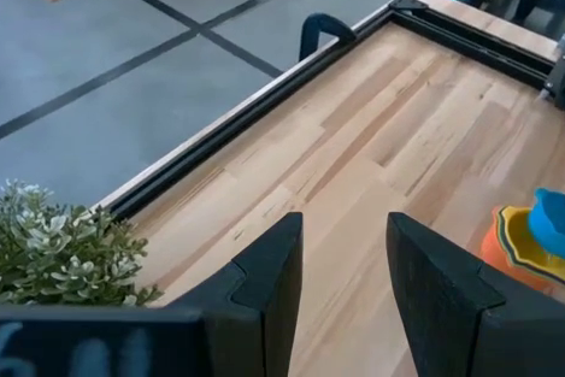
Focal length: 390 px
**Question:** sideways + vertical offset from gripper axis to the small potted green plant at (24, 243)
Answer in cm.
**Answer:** Aligning the claw with the small potted green plant at (24, 243) in the gripper frame takes 15.9 centimetres to the left and 5.1 centimetres down.

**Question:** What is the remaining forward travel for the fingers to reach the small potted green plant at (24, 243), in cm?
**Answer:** Looks like 7.5 centimetres.

